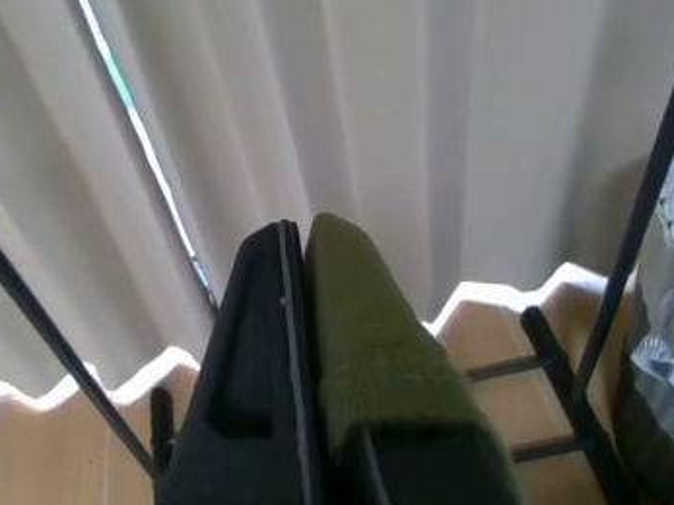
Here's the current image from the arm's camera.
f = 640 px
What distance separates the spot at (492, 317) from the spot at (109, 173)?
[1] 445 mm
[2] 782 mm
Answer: 2
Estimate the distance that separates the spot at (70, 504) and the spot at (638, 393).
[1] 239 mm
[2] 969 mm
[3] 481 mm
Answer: 2
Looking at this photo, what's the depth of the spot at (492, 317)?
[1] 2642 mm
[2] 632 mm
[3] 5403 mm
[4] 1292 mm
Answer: 4
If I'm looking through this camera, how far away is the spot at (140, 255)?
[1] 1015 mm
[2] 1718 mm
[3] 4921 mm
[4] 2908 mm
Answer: 1
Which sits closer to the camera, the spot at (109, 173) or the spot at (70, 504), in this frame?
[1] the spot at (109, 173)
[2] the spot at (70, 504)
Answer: 1
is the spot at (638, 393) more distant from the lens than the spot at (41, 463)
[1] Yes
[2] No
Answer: 2
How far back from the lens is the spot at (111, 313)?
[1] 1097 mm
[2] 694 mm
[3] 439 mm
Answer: 1
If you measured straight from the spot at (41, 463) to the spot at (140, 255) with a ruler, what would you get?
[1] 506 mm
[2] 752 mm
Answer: 1
